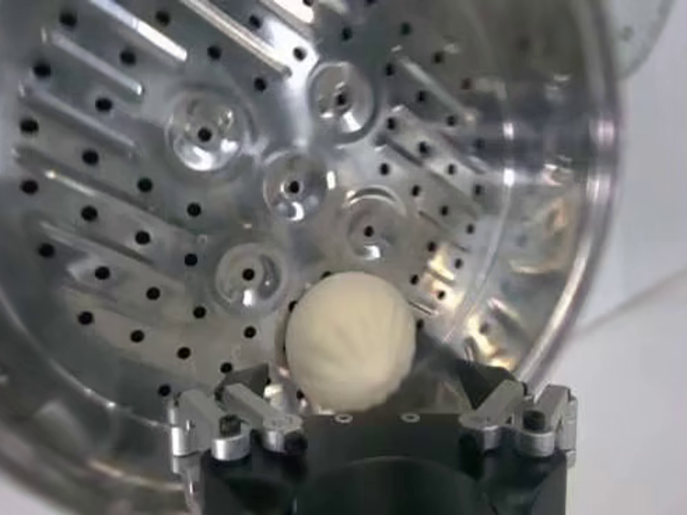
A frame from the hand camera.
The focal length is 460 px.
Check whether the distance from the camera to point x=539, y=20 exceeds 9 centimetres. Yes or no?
Yes
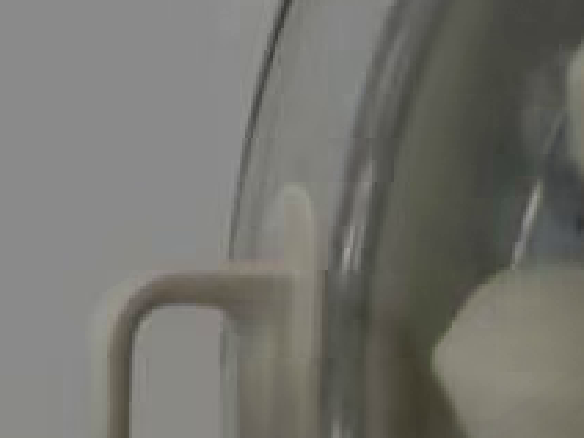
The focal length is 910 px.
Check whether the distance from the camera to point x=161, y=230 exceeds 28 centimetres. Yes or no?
Yes
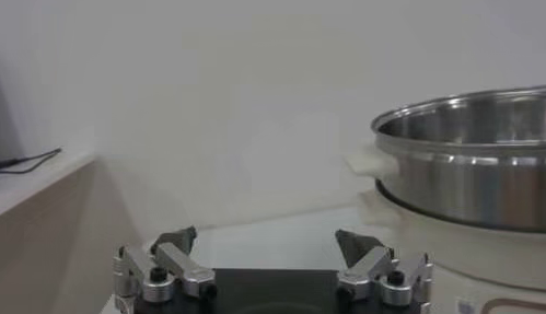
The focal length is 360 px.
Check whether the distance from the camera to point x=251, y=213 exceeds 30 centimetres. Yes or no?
Yes
